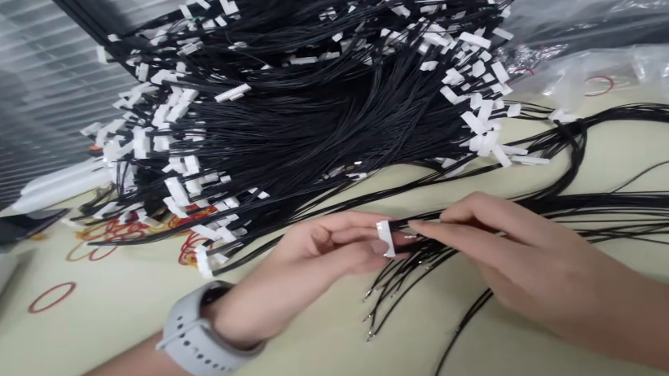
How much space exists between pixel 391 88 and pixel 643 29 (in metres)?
0.368

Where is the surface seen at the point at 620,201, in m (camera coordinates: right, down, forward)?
(0.222, 0.014, 0.175)

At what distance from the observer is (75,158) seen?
640mm

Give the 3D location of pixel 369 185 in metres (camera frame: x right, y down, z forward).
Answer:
(0.040, -0.004, 0.278)

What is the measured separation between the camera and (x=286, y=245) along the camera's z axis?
0.594 feet

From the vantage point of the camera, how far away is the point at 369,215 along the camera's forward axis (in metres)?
0.190

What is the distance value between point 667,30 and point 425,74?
1.166ft

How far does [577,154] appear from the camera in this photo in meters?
0.225

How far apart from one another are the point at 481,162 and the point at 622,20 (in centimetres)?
35.1

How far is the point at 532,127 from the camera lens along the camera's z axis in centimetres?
27.3

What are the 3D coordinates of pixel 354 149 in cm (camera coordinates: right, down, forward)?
(2.3, -5.7, 27.9)

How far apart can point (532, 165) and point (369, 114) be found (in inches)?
7.09

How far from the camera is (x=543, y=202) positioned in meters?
0.192

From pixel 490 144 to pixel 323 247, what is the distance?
19.5cm

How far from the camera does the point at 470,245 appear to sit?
12.7 centimetres

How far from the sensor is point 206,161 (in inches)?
10.49

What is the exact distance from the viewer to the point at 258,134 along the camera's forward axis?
26.0 centimetres
